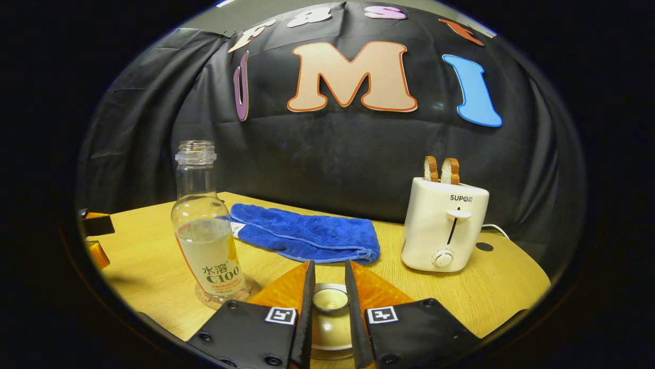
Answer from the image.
Operator: How far do you reckon the point at (244, 75) is from the point at (349, 66) in millimetres?
Robot: 343
Operator: How far off is the point at (285, 116) from whoever took this picture in millimetres?
Robot: 508
Operator: Which of these two is further from the camera: the point at (324, 253), the point at (349, 66)?
Robot: point at (349, 66)
Operator: What's the distance from my viewpoint to the point at (244, 75) in millimetres?
Robot: 406
